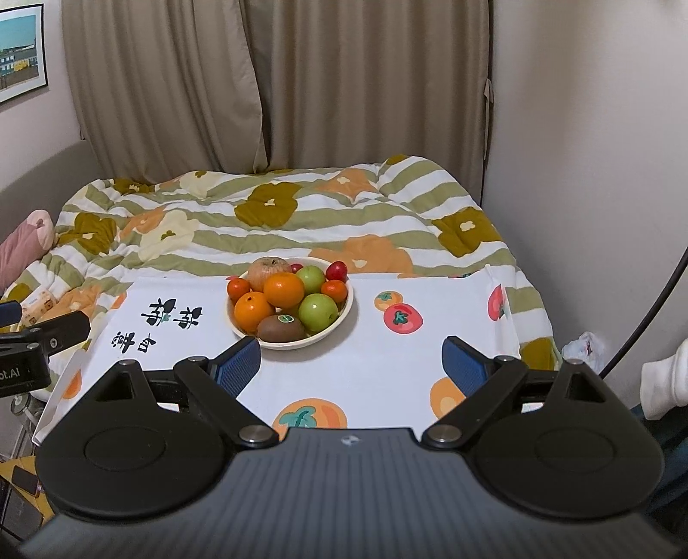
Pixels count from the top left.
In this image, the depth of the surface at column 265, row 138 is roughly 1.305 metres.
In this photo, of the surface at column 220, row 330 and the surface at column 423, row 209, the one closer to the camera is the surface at column 220, row 330.
Going straight from the surface at column 423, row 209 to the surface at column 390, row 74 covers 0.651 metres.
The depth of the surface at column 115, row 185 is 1.268 metres.
The vector from the surface at column 115, row 185 to the surface at column 220, row 330 has a length of 1.358 metres.
The segment joining the surface at column 291, row 225 and the surface at column 265, row 138 has a length of 0.540 metres.
The picture puts the surface at column 458, row 53 at a depth of 1.127 metres.
Comparing the surface at column 390, row 74 with the surface at column 291, row 225, the object at greater depth is the surface at column 390, row 74.
